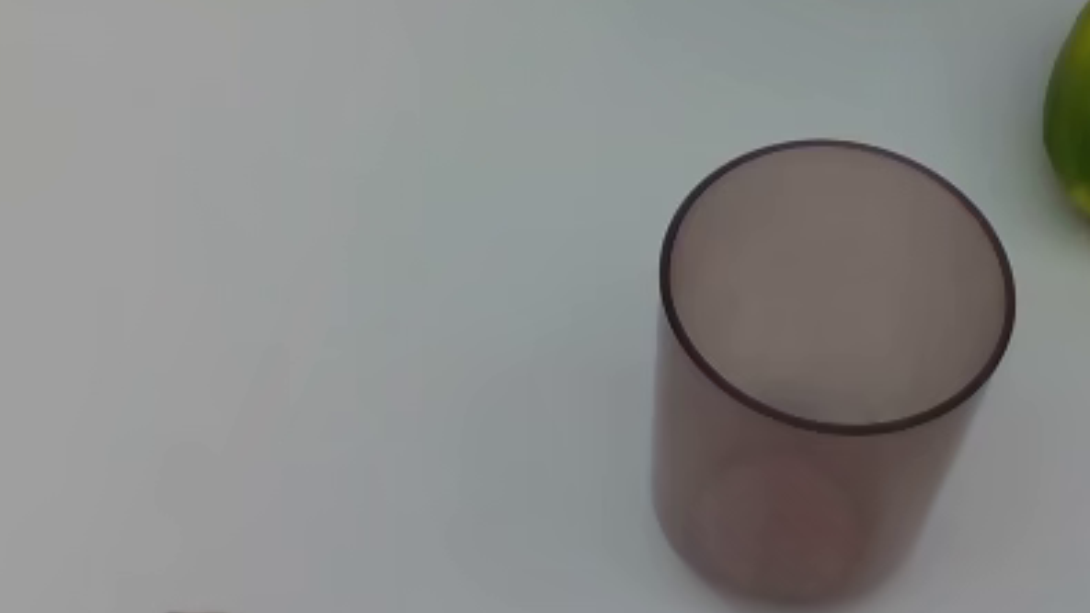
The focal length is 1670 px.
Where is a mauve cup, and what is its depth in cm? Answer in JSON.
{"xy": [834, 283], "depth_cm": 37.1}
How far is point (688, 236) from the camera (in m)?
0.338
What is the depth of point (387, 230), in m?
0.449
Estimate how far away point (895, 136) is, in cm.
48.1
